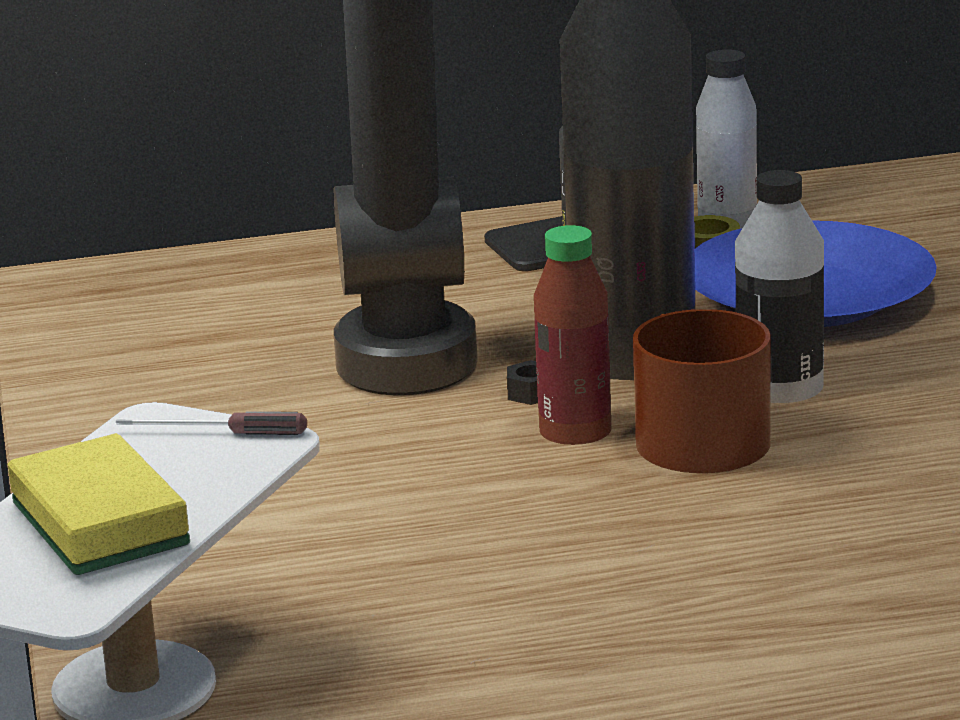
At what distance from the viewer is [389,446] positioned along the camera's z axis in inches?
71.58

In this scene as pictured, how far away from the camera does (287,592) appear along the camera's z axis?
1643mm

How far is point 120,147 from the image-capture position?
2.377 meters

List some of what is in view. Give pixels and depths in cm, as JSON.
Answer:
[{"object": "screwdriver", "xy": [242, 422], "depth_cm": 157.2}, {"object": "bottle", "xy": [726, 140], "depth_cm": 210.5}]

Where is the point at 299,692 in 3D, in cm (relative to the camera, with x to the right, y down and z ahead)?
(-10.1, 18.6, 153.7)

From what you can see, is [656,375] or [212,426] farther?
[656,375]

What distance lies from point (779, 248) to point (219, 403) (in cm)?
40.0

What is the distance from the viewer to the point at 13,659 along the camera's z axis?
125.98 inches

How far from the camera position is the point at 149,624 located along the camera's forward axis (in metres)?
1.523

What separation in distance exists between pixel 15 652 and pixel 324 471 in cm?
151.7

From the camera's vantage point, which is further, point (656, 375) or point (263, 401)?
point (263, 401)

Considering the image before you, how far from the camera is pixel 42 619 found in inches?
54.82

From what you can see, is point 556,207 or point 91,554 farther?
point 556,207

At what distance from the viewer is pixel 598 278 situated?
5.837 ft

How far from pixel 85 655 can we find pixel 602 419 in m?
0.409

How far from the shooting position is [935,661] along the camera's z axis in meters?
1.535

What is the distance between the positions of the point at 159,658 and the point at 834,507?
1.431ft

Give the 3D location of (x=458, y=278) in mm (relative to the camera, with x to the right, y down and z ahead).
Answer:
(-15, -56, 1878)
